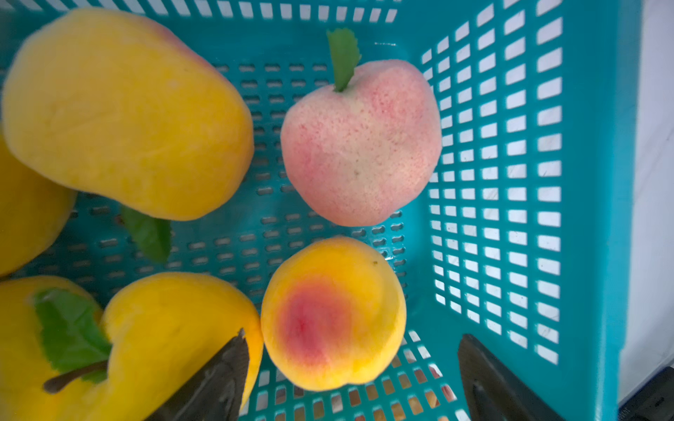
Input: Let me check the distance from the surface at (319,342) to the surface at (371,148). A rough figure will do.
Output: 7 cm
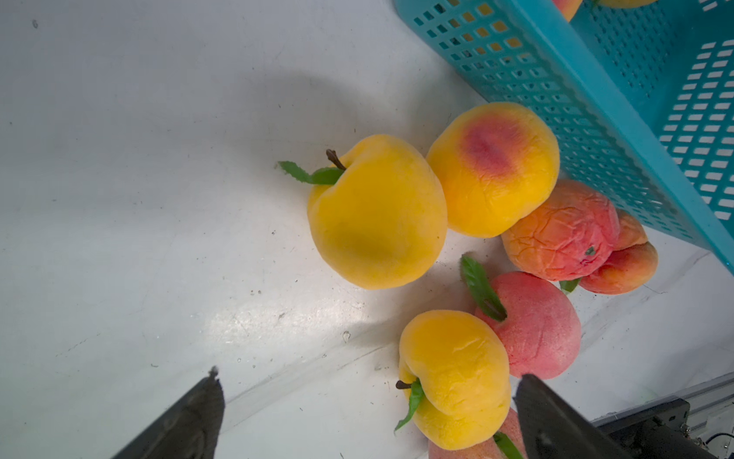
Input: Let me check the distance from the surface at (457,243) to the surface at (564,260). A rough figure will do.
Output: 7 cm
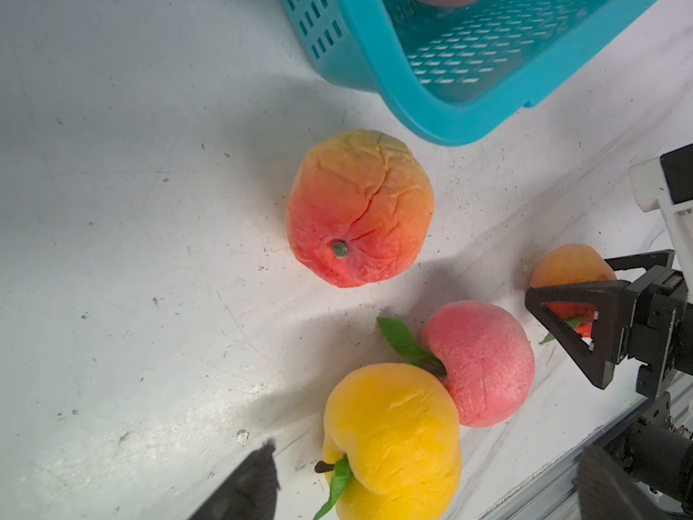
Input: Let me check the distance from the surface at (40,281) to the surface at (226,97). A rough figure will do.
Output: 10 cm
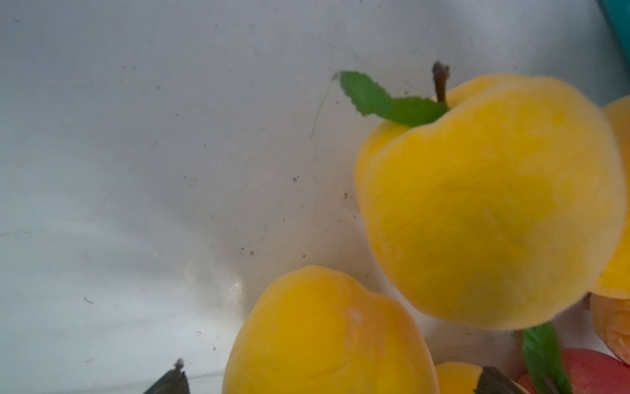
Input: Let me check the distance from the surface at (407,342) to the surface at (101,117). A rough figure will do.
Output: 13 cm
